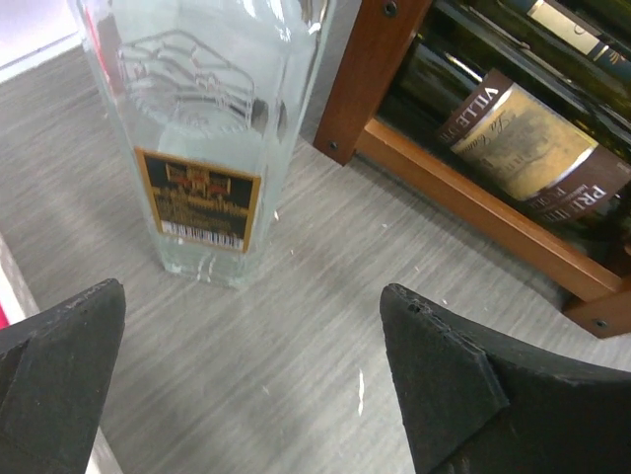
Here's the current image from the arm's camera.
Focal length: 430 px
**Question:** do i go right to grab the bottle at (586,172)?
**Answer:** yes

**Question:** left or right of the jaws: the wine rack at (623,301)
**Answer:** right

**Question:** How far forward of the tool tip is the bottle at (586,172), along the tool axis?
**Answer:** 10.5cm

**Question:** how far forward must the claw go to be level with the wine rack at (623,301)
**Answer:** 4.7cm

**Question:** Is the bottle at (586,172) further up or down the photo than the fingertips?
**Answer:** up

